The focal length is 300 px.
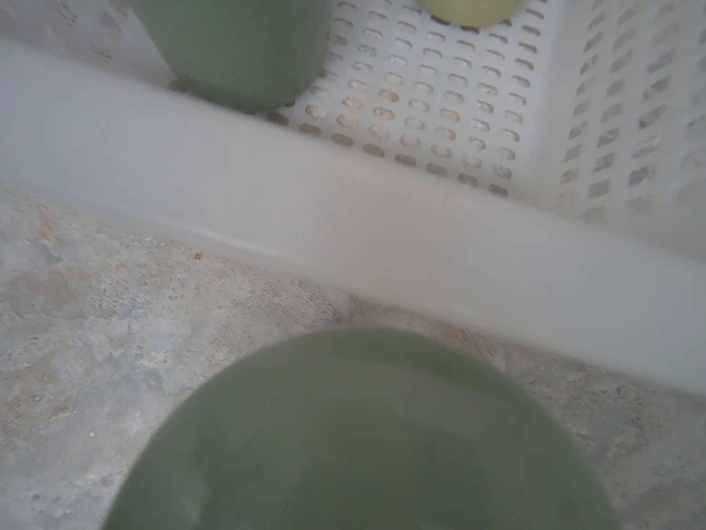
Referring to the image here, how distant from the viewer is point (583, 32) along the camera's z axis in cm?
14.4

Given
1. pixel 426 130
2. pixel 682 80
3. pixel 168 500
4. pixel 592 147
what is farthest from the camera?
pixel 426 130

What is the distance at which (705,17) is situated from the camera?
0.095m

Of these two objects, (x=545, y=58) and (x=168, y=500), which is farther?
(x=545, y=58)

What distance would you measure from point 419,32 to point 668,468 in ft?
0.776

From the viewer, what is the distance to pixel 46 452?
12.7 cm

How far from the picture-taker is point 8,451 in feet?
0.413

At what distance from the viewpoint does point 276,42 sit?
11.1cm

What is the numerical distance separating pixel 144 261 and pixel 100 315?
29 millimetres

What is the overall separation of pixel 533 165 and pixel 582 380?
0.333ft

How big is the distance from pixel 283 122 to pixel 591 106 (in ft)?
0.443

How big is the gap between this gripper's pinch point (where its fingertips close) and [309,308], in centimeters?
6.4

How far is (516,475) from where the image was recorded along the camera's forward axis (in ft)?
0.268

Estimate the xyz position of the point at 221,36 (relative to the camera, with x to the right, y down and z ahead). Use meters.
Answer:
(-0.043, -0.070, 0.102)

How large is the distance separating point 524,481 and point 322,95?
16.3cm

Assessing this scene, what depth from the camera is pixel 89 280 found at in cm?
13.9

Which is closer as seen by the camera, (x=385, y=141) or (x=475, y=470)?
(x=475, y=470)

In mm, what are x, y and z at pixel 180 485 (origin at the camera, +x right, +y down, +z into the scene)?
(-46, 55, 77)

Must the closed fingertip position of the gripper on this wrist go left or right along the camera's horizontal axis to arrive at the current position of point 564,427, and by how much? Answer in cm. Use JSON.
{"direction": "right", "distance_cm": 10.1}

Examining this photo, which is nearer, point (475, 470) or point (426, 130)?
point (475, 470)

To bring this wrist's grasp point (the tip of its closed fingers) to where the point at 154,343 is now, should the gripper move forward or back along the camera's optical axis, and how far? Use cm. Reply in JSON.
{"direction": "forward", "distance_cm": 4.3}

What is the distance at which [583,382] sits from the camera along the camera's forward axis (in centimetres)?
14.3

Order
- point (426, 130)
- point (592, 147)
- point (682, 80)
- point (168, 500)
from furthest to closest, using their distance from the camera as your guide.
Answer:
1. point (426, 130)
2. point (592, 147)
3. point (682, 80)
4. point (168, 500)

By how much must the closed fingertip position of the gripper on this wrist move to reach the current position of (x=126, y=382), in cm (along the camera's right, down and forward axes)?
(-10.4, -0.5, 4.0)

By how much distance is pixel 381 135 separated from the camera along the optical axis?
147mm

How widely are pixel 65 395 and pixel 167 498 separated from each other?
100 millimetres

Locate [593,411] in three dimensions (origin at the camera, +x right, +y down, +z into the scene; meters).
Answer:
(0.118, 0.067, 0.142)
